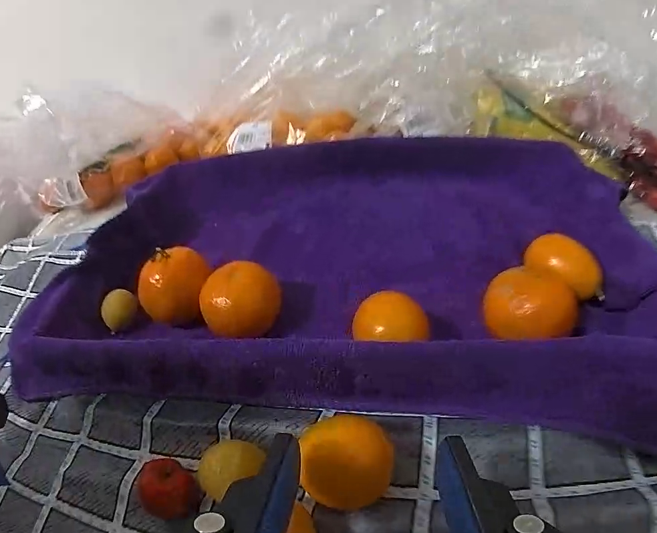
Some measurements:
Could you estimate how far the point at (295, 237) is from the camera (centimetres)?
About 27.0cm.
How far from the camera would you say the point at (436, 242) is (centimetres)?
Approximately 24.1cm.
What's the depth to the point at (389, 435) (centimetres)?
Approximately 14.9cm.
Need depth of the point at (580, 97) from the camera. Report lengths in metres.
About 0.268m.
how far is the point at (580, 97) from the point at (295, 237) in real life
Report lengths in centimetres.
My estimate is 25.1cm.
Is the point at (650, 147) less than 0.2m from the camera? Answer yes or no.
no
